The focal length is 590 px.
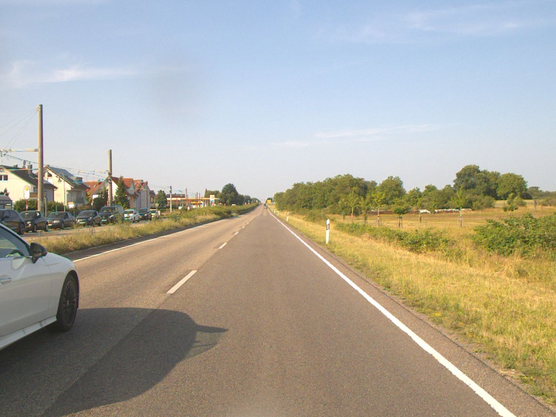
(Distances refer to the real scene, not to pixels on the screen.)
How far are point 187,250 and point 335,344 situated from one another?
17.0 metres

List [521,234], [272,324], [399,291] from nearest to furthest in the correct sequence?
[272,324] < [399,291] < [521,234]

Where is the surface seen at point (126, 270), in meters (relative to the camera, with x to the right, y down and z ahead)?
(-3.86, 1.52, 15.13)

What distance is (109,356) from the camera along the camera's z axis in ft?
20.9

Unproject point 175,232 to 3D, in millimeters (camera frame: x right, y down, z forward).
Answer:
(-6567, 1473, 37982)

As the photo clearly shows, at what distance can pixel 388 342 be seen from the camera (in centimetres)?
717

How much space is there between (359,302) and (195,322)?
11.0ft

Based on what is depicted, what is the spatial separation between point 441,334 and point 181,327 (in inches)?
136

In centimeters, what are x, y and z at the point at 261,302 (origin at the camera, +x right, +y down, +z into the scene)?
(-29, 155, 1025)

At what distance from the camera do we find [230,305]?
986 centimetres

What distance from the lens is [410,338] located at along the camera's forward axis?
24.1ft

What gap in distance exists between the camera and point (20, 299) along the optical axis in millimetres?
5754

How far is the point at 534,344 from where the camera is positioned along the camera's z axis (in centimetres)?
718

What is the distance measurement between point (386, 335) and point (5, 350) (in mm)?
4400

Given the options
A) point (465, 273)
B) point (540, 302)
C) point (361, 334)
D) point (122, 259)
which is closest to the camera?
point (361, 334)

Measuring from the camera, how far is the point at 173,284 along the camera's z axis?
12.6m

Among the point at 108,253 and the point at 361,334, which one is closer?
the point at 361,334

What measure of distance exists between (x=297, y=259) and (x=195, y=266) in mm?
4312

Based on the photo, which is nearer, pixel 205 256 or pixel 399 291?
pixel 399 291

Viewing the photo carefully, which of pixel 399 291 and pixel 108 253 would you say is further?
pixel 108 253

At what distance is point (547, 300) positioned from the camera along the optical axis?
11042 millimetres

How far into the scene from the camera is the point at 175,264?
56.3 feet

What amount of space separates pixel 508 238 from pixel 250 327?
20.6 meters
